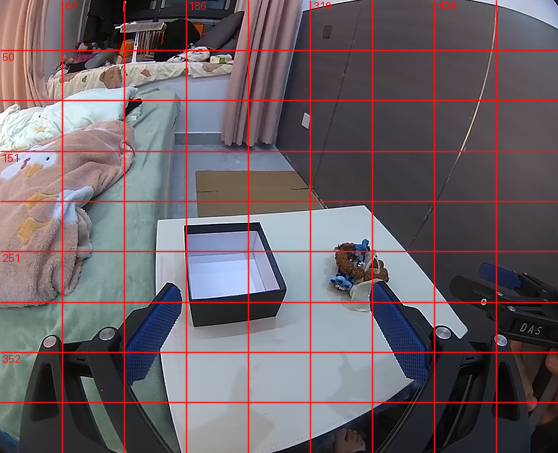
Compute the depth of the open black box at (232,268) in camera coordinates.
13.0 inches
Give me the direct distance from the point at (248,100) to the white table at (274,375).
65.5 inches
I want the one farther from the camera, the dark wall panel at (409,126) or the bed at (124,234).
the dark wall panel
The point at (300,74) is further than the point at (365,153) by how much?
17.2 inches
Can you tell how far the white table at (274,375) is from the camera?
8.8 inches
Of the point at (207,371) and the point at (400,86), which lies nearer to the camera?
the point at (207,371)
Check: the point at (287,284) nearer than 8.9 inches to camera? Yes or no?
no
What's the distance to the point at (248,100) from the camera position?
58.9 inches
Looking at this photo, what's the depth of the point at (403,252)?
16.8 inches
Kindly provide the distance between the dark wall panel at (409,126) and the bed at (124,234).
37.0 inches
